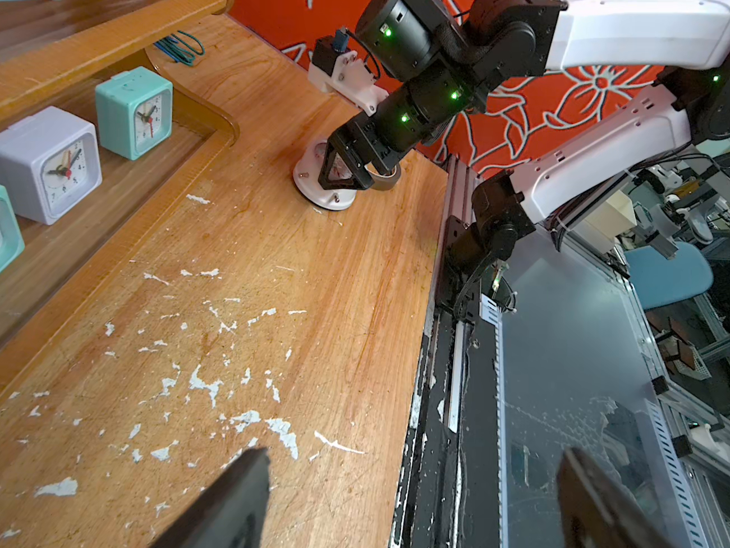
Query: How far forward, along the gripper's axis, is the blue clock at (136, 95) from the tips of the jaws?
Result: 292 millimetres.
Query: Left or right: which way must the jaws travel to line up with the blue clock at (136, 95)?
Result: Left.
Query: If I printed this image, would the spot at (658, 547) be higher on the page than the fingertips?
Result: No.
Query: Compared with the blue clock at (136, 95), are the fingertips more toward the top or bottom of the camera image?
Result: Bottom.
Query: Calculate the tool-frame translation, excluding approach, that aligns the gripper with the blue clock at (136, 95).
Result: Left by 241 millimetres and up by 53 millimetres.
